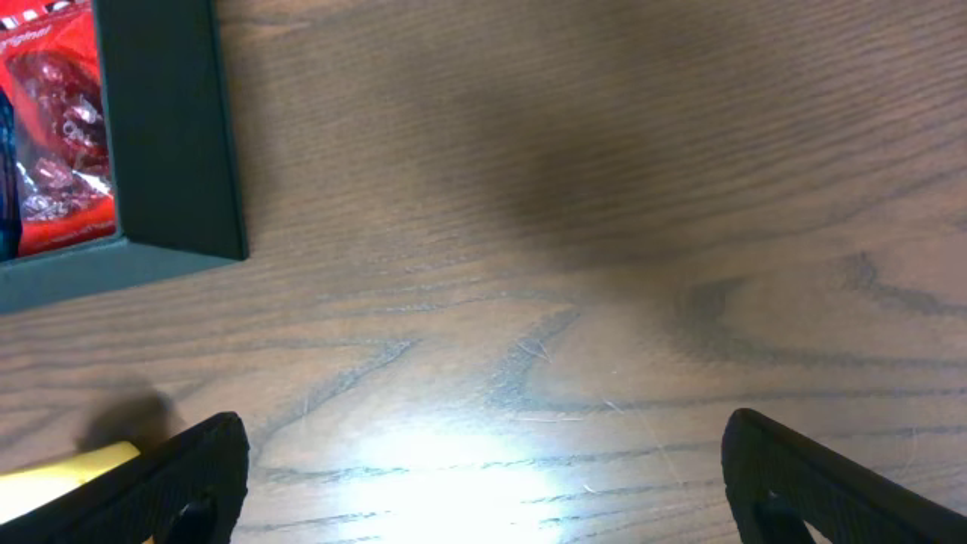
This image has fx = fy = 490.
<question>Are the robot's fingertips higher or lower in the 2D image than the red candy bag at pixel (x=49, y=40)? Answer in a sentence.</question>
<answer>In the 2D image, the robot's fingertips appear lower than the red candy bag at pixel (x=49, y=40).</answer>
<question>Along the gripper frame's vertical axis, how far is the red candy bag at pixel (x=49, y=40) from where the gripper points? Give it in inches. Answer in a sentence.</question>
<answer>The up/down offset of the red candy bag at pixel (x=49, y=40) from the tool axis, in gripper coordinates, is 2.9 inches up.</answer>
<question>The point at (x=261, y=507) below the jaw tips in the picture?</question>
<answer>Yes.</answer>
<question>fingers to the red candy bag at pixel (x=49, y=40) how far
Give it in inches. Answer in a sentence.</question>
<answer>From the end effector fingertips to the red candy bag it is 11.5 inches.</answer>
